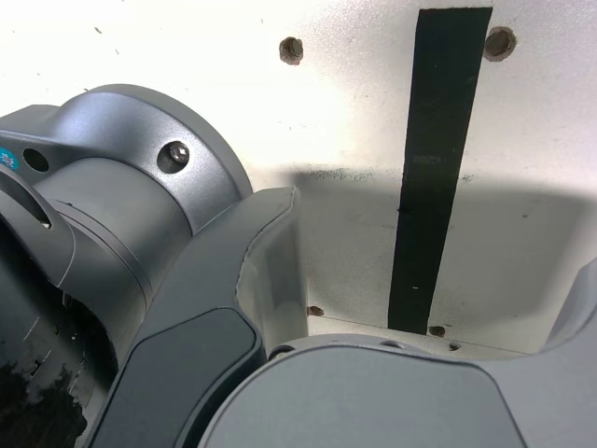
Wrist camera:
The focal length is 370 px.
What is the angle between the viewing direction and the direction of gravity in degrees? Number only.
41
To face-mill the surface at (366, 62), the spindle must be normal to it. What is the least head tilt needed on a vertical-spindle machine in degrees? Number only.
0
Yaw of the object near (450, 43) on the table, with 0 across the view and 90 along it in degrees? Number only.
85
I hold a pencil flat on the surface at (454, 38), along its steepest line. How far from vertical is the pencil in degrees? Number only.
90
